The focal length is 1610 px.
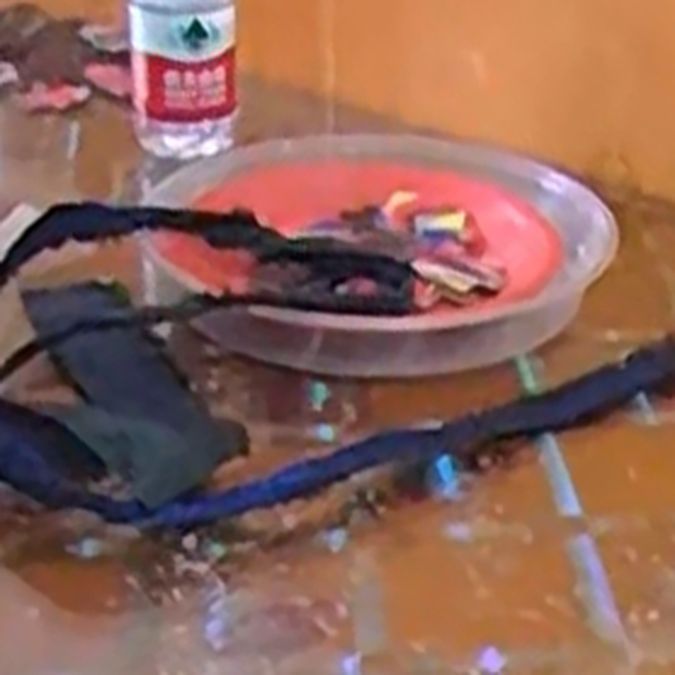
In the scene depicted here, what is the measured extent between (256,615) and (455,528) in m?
0.099

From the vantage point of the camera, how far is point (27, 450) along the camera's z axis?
0.652 m

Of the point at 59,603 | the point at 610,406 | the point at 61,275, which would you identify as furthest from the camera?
the point at 61,275

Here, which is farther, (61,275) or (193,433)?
(61,275)

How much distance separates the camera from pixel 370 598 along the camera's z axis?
0.591m

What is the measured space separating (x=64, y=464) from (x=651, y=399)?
261 mm

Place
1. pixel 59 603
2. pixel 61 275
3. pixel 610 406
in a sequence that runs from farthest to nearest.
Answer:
pixel 61 275
pixel 610 406
pixel 59 603

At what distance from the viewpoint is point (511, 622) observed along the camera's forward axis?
1.883ft

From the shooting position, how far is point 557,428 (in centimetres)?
69.8

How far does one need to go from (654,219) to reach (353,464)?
0.327m

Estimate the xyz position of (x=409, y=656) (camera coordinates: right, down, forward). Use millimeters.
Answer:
(25, 111, 555)

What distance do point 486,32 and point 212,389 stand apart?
510 millimetres

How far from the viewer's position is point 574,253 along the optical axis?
2.629 feet

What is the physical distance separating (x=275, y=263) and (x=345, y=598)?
26.8cm

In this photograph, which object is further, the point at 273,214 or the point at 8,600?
the point at 273,214

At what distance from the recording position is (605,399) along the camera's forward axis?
0.719m

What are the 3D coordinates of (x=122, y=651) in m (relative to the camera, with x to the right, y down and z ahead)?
(-0.075, 0.110, 0.557)

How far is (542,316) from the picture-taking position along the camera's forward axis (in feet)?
2.525

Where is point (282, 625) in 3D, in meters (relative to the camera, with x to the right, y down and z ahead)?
(-0.020, 0.103, 0.572)

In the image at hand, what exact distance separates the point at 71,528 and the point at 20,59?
1.997 feet

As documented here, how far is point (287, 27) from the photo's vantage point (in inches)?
44.16

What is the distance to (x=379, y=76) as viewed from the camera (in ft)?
3.757

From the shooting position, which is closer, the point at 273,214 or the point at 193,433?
the point at 193,433
